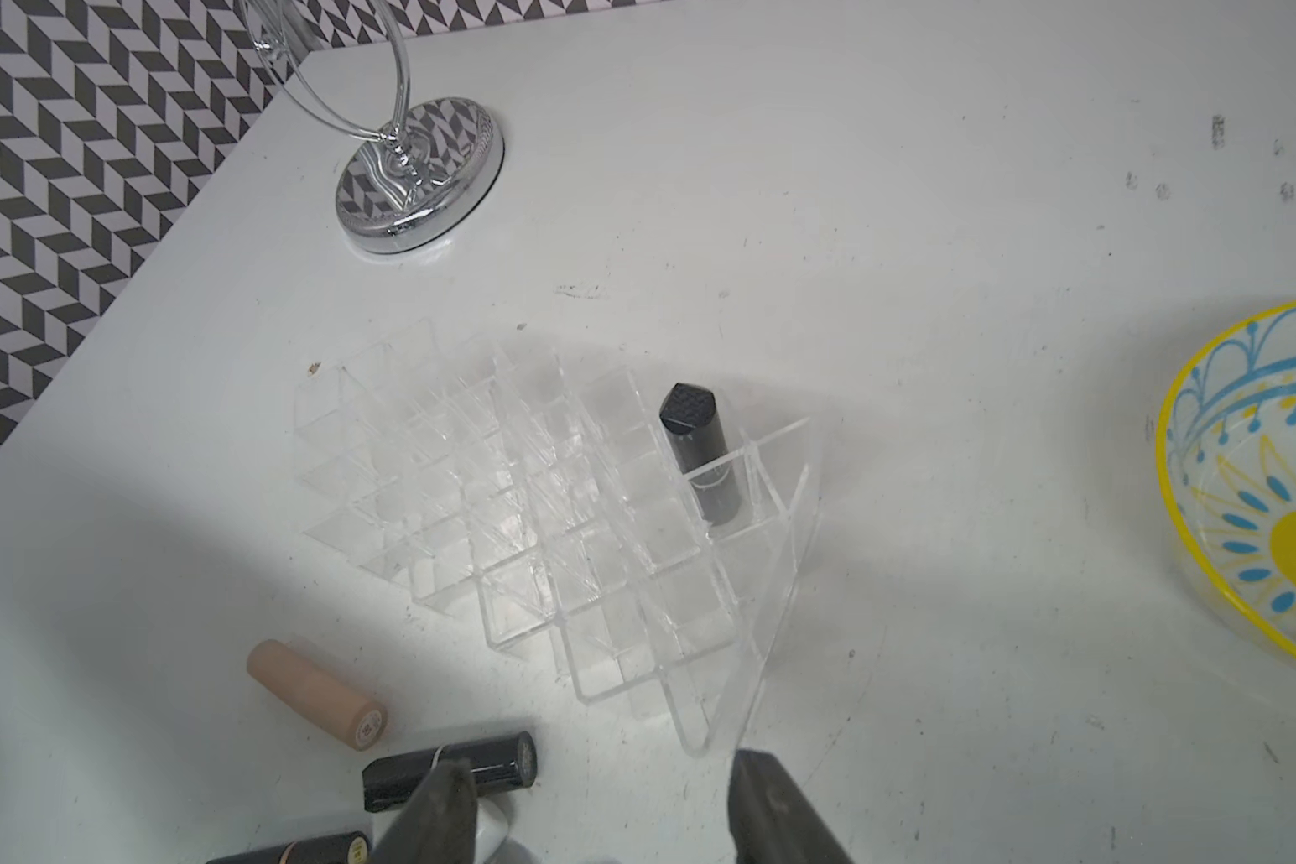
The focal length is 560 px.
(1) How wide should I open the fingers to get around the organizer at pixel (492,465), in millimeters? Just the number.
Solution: 150
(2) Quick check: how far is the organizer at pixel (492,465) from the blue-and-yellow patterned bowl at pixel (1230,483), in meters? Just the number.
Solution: 0.291
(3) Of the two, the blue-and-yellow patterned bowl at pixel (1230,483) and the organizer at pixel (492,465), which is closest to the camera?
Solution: blue-and-yellow patterned bowl
